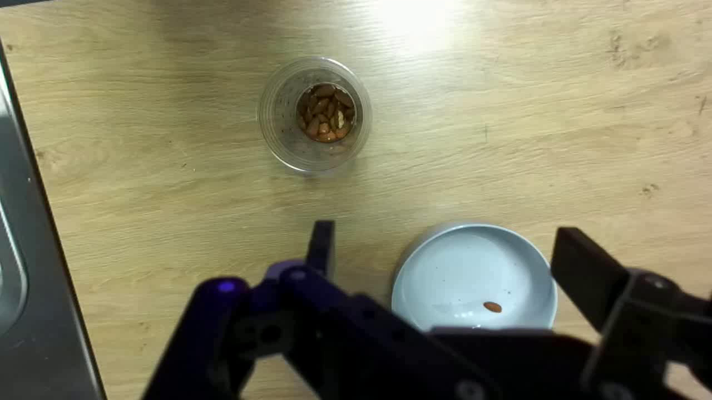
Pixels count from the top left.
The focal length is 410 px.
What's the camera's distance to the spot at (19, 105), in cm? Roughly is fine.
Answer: 45 centimetres
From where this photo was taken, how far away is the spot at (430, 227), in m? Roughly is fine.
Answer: 0.48 metres
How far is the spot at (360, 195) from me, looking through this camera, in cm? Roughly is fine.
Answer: 47 centimetres
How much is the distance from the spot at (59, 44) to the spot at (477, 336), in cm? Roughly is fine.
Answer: 53 centimetres
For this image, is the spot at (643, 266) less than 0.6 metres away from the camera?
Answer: Yes
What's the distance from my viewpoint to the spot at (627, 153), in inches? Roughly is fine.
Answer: 18 inches
